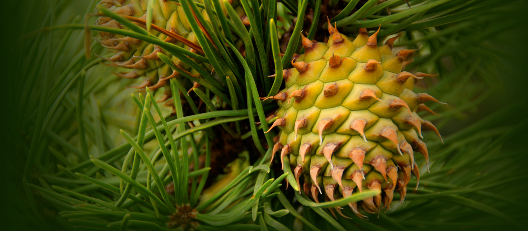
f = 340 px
Please tell me whether point 27,0 or point 321,112 is farther from the camera. Tell me briefly. -> My answer is point 27,0.
checking depth order, point 115,54 or the yellow-green pine cone at pixel 351,119 nearer the camera? Tell me briefly. -> That would be the yellow-green pine cone at pixel 351,119.
depth from camera for point 361,66
Give it in mm. Tell me briefly. -> Maybe 145 mm.
